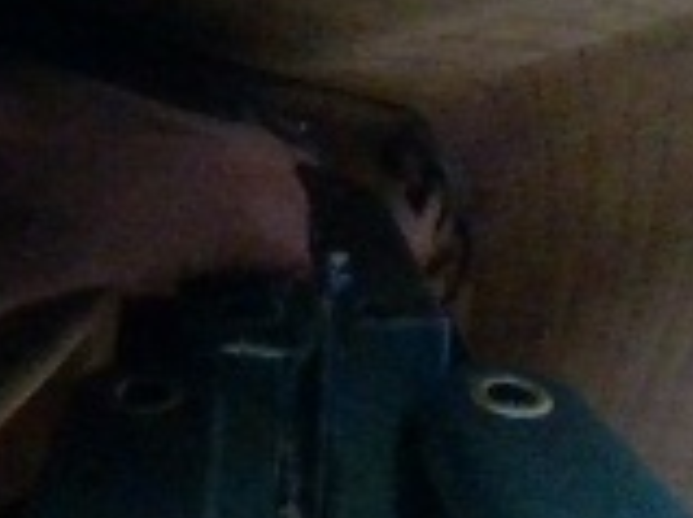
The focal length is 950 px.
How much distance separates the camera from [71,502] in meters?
0.066

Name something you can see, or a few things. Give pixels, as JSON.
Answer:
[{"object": "brown fabric", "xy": [669, 10]}]

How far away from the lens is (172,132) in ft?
0.354

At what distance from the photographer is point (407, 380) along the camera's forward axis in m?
0.087

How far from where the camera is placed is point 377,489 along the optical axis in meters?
0.084
